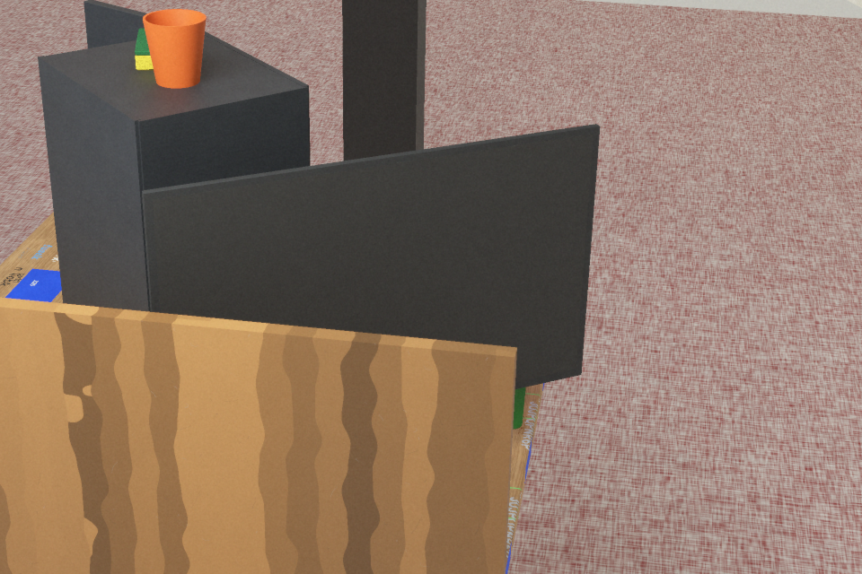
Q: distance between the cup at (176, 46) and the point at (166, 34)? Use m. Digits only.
0.02

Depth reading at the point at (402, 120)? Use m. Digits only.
4.04

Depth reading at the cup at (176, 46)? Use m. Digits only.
1.74

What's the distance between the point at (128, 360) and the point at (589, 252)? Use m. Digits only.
0.62

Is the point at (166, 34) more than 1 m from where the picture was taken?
yes

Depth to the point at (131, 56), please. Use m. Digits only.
1.88

